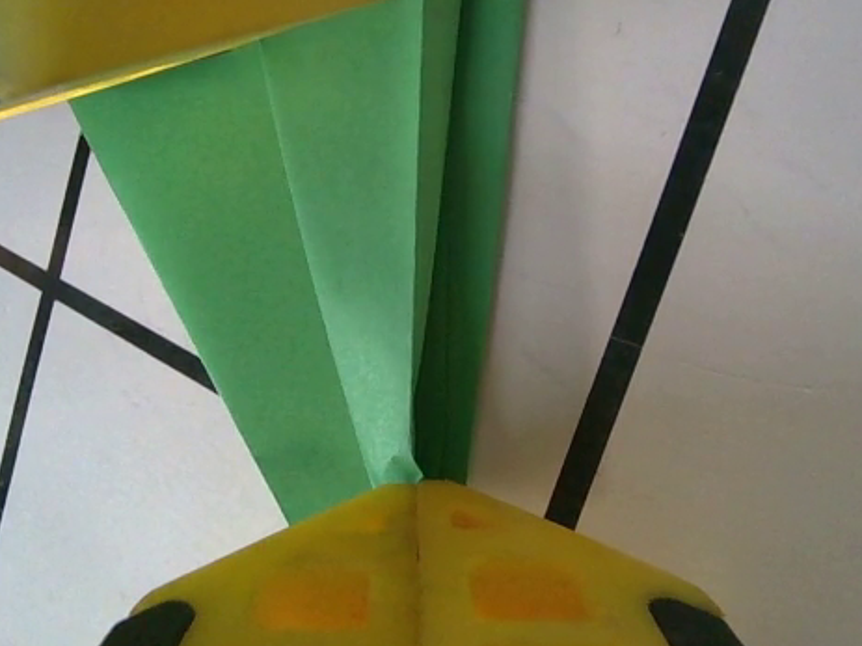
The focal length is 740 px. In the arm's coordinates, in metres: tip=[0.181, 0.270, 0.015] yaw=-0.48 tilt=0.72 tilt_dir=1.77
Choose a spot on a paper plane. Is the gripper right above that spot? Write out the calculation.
Paper plane: at (347, 267)
Spot straight below the gripper: (436, 513)
Error right in the picture ~ -0.008 m
Error up in the picture ~ 0.033 m
Picture right, in the arm's axes = (cos(yaw), sin(yaw)) = (cos(-0.48), sin(-0.48)) = (0.887, -0.462)
Picture up, in the arm's axes = (-sin(yaw), cos(yaw)) = (0.462, 0.887)
Move = error right * picture right + error up * picture up = -0.008 * (0.887, -0.462) + 0.033 * (0.462, 0.887) = (0.008, 0.033) m
Goal = tip + move = (0.181, 0.270) + (0.008, 0.033) = (0.189, 0.303) m
Distance to move = sqrt(0.008**2 + 0.033**2) = 0.034 m
Lined up (within 0.02 m)? 0.034 >= 0.02, so no
